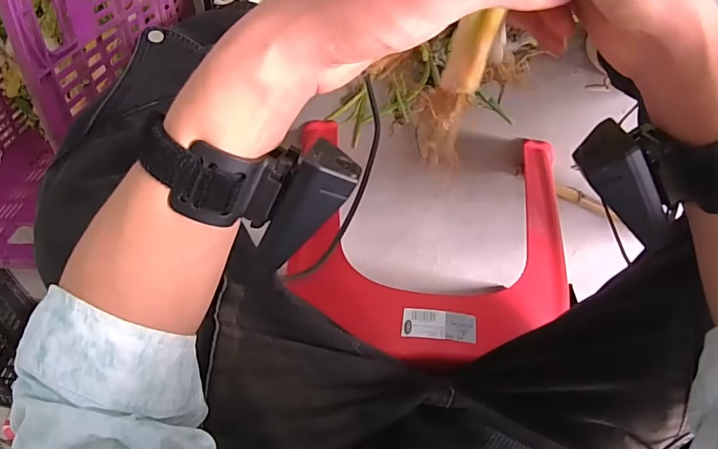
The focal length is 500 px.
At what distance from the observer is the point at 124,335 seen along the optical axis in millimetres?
229

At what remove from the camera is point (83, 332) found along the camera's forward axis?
220 mm

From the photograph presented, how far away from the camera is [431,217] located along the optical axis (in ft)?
3.041

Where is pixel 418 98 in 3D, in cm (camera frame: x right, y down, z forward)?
(9.4, -19.8, 76.6)

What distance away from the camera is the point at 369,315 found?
0.504 metres

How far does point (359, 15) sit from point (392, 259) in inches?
32.01

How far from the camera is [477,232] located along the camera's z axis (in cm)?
95.0

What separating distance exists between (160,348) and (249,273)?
0.103m

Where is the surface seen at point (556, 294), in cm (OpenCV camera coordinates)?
(23.7, 8.7, 56.6)

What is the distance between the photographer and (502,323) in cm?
50.3

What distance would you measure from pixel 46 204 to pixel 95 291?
0.397 ft

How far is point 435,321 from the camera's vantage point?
49.1 centimetres

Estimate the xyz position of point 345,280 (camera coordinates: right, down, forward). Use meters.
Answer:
(-0.015, 0.062, 0.551)

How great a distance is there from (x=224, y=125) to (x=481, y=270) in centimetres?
86.9

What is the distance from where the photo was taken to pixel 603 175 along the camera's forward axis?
21.2 cm

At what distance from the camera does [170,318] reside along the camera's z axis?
0.245 meters

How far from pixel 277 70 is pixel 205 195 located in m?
0.065

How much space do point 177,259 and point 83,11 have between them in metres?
0.399
